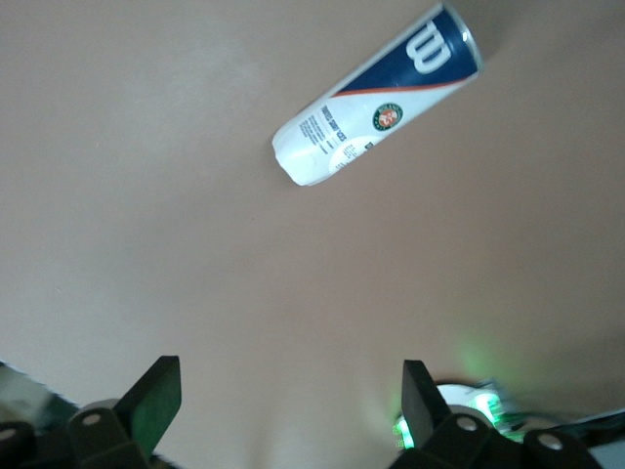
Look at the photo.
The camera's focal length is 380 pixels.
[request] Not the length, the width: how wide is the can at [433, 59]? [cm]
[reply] Roughly 6.9 cm.
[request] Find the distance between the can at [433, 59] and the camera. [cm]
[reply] 32.8 cm, roughly.
